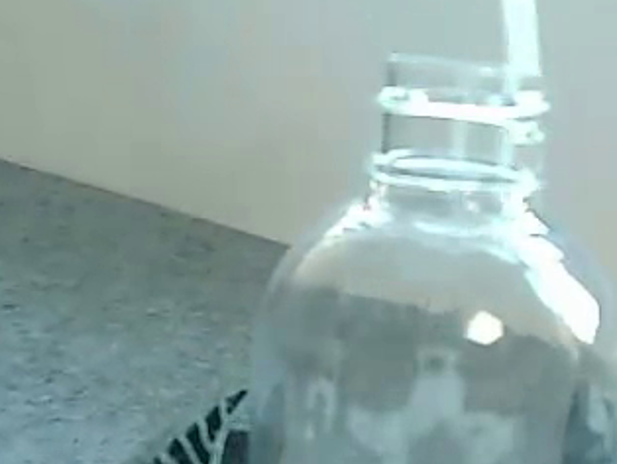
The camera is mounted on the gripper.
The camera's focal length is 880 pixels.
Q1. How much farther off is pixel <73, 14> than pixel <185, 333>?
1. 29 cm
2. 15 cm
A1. 2

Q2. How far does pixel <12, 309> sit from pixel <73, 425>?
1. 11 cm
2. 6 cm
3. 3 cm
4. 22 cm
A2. 1

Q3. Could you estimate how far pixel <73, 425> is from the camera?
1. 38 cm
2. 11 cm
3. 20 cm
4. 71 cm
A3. 1

